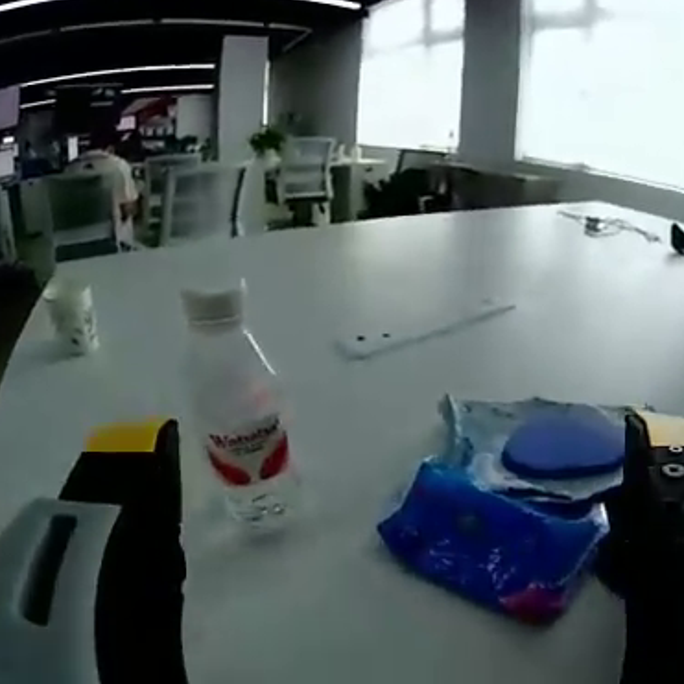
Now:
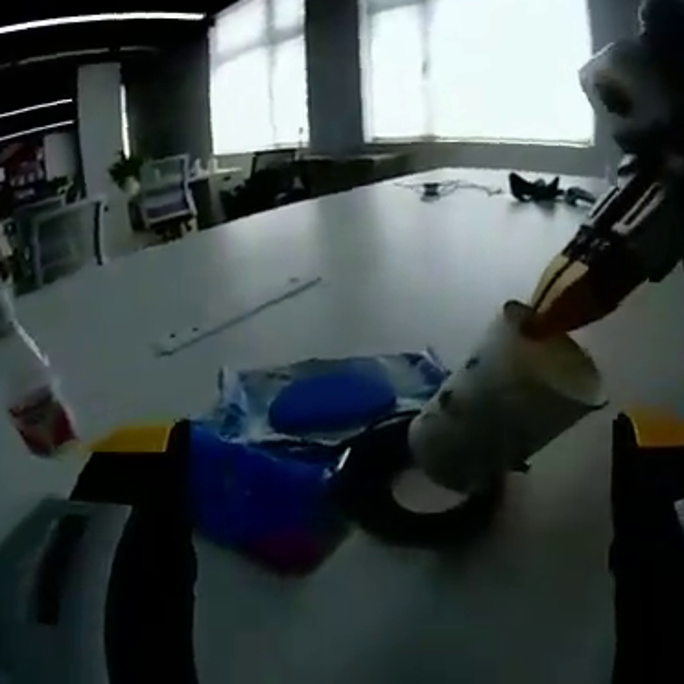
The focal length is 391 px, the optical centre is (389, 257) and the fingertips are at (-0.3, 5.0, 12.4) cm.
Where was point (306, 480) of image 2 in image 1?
[577, 540]
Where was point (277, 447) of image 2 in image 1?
[523, 496]
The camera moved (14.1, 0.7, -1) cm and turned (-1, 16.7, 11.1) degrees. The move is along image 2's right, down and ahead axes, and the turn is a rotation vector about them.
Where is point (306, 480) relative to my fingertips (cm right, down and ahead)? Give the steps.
In image 1: (577, 540)
Lens distortion: too large to triangulate
Depth ≈ 21.5 cm
Right of the camera ≈ -5.2 cm
Down from the camera ≈ 14.1 cm
Offset = (right, down, depth) - fingertips = (-5.2, 14.1, 21.5) - (-0.3, 5.0, 12.4) = (-4.9, 9.1, 9.1) cm
Is that point where the fingertips would close? no
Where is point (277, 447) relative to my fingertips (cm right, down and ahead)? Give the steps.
In image 1: (523, 496)
Lens distortion: too large to triangulate
Depth ≈ 26.6 cm
Right of the camera ≈ -8.6 cm
Down from the camera ≈ 14.6 cm
Offset = (right, down, depth) - fingertips = (-8.6, 14.6, 26.6) - (-0.3, 5.0, 12.4) = (-8.3, 9.6, 14.2) cm
Is that point where the fingertips would close? no
